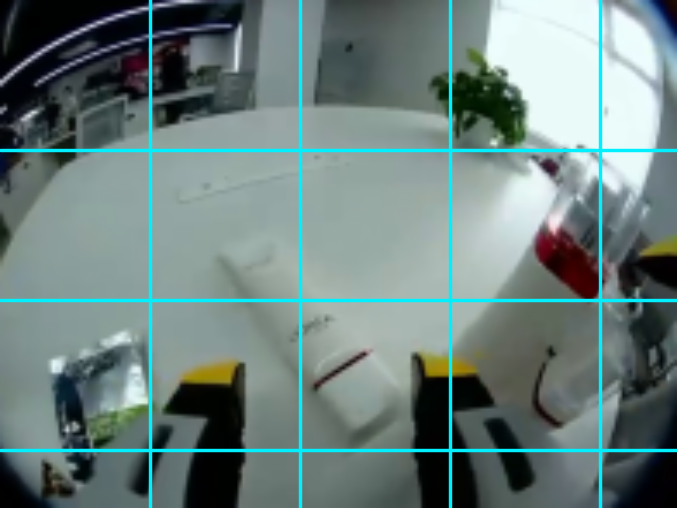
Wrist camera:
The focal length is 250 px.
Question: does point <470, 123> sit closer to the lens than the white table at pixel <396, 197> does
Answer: no

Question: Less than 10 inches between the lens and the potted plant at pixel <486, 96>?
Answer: no

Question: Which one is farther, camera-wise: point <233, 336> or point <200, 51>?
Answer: point <200, 51>

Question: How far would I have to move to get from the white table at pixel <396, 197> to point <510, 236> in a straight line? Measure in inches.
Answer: 7.4

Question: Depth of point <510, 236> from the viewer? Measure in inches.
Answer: 12.2

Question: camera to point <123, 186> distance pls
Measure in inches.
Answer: 11.7

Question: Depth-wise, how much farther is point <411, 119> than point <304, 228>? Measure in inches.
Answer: 25.7

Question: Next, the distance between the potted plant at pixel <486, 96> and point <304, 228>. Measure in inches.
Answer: 28.8

